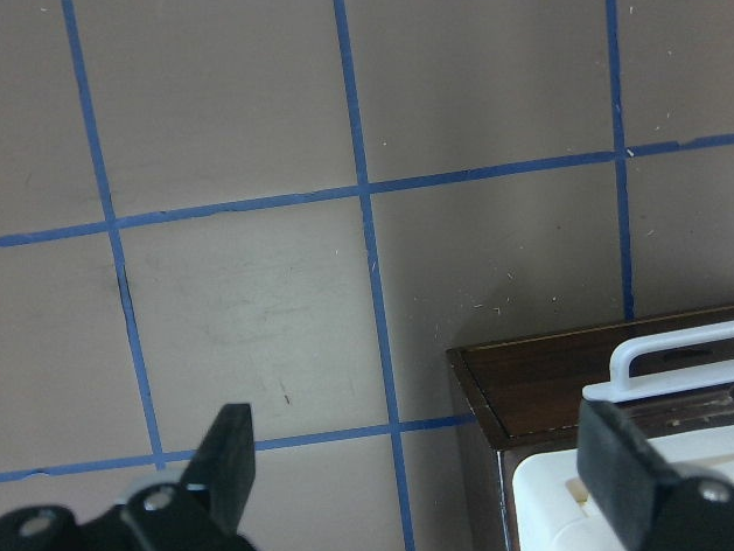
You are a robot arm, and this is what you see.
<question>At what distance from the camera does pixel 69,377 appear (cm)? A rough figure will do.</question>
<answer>Somewhere near 54 cm.</answer>
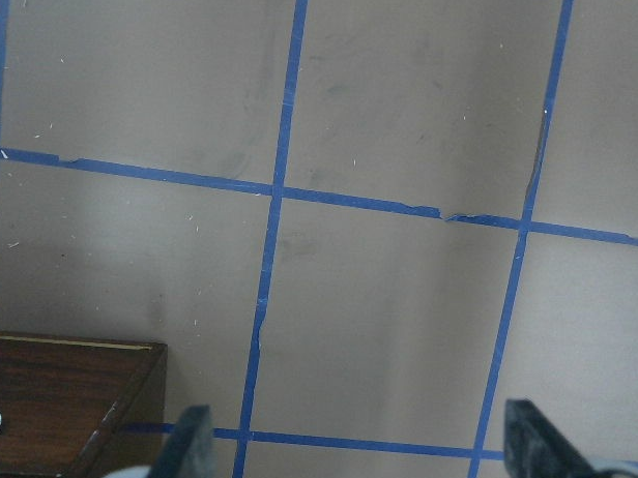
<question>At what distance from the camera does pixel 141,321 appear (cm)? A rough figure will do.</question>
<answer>Somewhere near 44 cm.</answer>
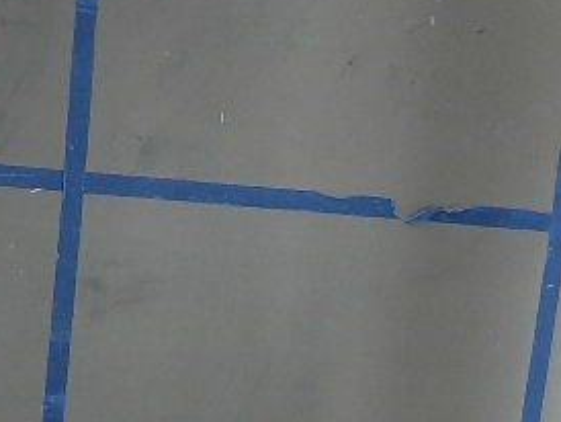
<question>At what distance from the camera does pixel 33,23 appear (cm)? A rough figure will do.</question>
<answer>Somewhere near 42 cm.</answer>
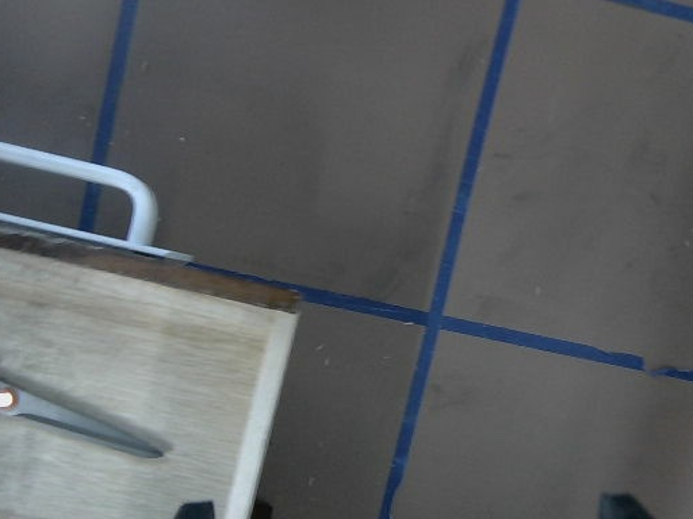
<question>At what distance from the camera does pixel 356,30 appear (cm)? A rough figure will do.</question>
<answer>Somewhere near 42 cm.</answer>
